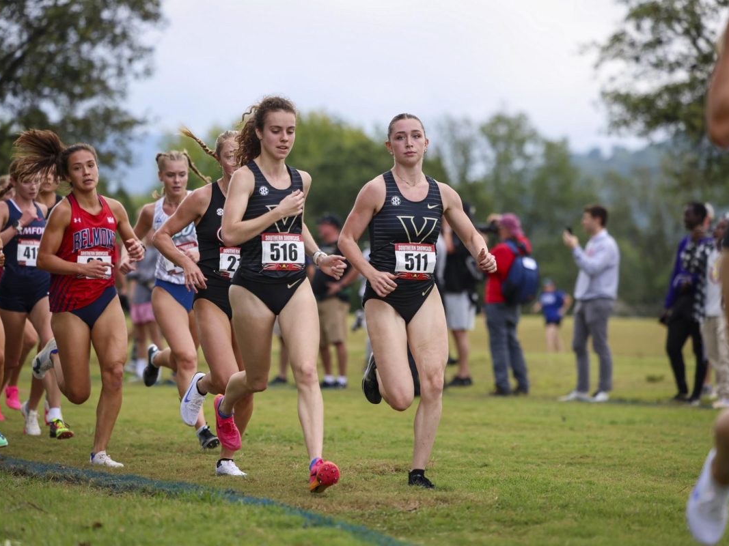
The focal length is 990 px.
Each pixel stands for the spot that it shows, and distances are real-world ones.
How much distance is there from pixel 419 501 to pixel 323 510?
643 mm

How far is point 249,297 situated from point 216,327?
1.28 meters

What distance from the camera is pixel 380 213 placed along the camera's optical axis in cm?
710

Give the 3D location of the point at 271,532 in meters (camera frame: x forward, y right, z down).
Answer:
(5.24, -0.49, 1.37)

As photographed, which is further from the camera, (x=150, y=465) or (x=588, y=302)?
(x=588, y=302)

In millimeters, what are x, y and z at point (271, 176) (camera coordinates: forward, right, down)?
(7018, -659, -686)

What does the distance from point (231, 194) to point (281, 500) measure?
209cm

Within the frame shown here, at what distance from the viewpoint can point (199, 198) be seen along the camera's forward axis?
818 cm

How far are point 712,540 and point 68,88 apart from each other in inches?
934

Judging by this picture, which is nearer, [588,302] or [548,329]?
[588,302]

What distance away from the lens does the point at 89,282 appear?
8053 millimetres

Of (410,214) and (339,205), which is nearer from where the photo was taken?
(410,214)

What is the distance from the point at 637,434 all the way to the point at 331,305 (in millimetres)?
7069

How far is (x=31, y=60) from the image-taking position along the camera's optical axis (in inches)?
989

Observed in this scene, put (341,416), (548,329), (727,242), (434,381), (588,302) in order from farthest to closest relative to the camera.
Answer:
(548,329) > (588,302) > (341,416) > (434,381) > (727,242)

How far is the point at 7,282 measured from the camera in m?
10.5

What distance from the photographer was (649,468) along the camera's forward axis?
319 inches

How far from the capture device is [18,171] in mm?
8991

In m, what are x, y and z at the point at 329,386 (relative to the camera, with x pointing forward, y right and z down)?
(16.89, -0.59, 1.94)

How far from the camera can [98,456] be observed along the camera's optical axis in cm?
799

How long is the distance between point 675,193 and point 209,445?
26312mm

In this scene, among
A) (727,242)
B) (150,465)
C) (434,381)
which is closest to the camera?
(727,242)

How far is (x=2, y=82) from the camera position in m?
24.7
